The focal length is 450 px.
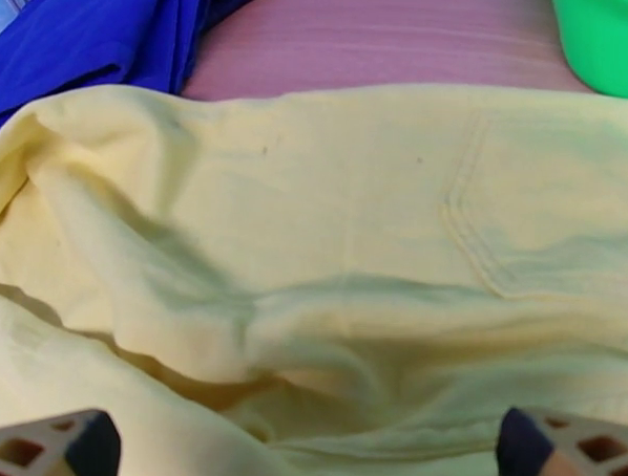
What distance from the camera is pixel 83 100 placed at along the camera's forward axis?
22.2 cm

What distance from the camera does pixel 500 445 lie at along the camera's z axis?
9.4cm

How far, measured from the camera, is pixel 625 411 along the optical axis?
12.8 centimetres

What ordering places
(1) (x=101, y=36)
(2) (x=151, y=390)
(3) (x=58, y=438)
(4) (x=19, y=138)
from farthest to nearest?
1. (1) (x=101, y=36)
2. (4) (x=19, y=138)
3. (2) (x=151, y=390)
4. (3) (x=58, y=438)

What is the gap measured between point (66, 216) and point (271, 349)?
148mm

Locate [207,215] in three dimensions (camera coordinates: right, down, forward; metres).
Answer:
(-0.055, -0.012, 0.226)

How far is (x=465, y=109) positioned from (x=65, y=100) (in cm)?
22.7

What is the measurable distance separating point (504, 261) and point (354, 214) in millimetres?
72

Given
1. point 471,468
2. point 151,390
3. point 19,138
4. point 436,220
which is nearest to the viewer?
point 471,468

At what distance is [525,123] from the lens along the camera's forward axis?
0.665ft

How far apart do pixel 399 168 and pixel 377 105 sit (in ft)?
0.15

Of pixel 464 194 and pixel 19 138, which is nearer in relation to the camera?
pixel 464 194

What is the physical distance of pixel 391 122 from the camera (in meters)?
0.23

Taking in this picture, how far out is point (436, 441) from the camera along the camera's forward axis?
0.470ft

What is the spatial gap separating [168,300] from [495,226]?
5.60 inches

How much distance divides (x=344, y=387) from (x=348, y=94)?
0.528ft

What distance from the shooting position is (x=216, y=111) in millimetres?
261

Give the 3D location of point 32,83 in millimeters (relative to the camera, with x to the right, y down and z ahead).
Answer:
(-225, -121, 279)

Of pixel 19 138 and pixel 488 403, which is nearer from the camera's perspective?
pixel 488 403

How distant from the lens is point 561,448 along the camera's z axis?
0.07 m

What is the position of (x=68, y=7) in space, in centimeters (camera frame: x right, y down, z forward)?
(-23.7, -22.0, 32.9)

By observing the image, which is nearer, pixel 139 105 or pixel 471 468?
pixel 471 468

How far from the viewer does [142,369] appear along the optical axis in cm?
17.4
